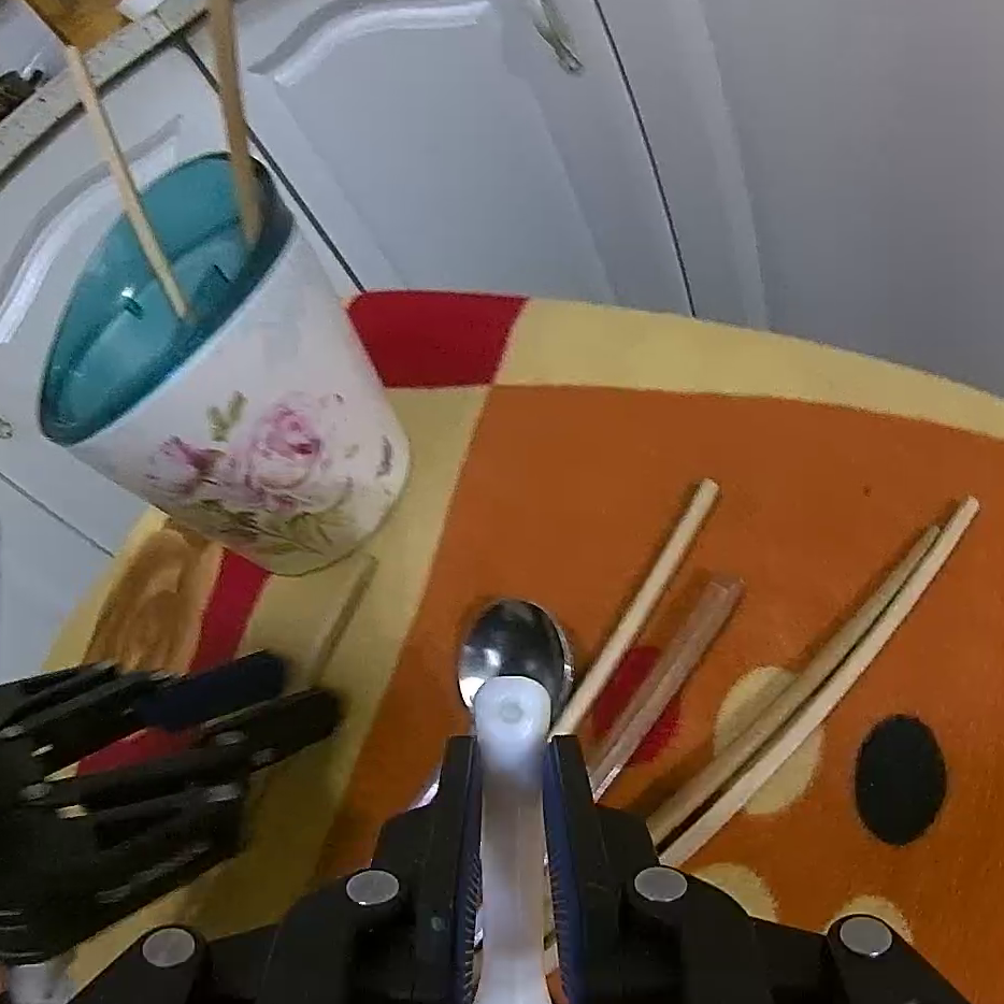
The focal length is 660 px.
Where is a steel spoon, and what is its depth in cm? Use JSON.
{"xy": [519, 645], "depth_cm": 18.5}
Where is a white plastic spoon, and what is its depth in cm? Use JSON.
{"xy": [511, 914], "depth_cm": 12.4}
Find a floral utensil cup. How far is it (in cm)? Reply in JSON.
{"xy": [267, 462], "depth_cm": 20.9}
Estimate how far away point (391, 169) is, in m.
0.588
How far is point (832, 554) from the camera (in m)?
0.184
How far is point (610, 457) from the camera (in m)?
0.235
